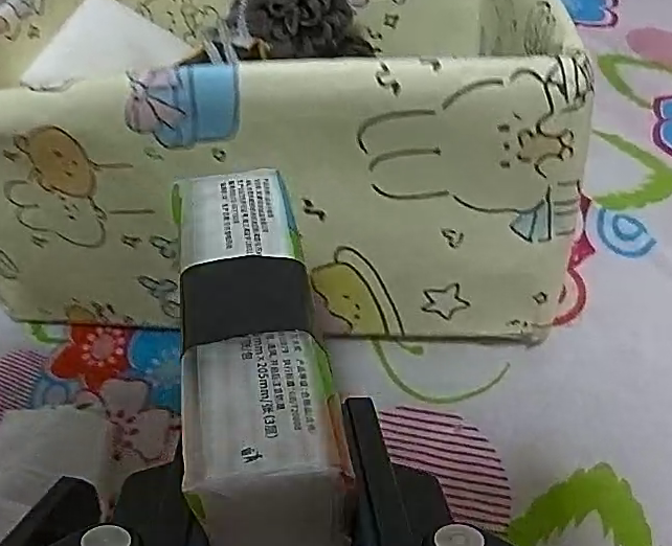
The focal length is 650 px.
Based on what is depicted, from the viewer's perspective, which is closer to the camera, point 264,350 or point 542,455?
point 264,350

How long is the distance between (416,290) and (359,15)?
0.14 metres

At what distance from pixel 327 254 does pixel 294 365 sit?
0.08 metres

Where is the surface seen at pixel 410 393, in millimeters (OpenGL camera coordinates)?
(23, -36, -190)

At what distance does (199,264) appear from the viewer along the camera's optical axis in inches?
4.25

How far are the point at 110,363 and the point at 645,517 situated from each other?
175 mm

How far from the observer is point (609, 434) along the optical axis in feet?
0.57

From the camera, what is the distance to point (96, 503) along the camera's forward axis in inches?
5.02

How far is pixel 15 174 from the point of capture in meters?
0.16

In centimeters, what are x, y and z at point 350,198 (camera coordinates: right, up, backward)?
(0.4, 1.9, -16.0)

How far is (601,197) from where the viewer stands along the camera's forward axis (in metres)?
0.24

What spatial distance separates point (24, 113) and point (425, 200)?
103 millimetres

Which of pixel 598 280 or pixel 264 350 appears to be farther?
pixel 598 280

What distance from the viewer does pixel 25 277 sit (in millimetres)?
193

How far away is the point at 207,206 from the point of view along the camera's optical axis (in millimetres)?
119

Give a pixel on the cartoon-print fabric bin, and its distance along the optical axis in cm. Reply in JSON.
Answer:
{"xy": [423, 192], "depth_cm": 15.7}

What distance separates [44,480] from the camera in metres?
0.16

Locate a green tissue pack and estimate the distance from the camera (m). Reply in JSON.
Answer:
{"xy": [255, 365], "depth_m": 0.092}

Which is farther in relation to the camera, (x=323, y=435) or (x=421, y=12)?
(x=421, y=12)
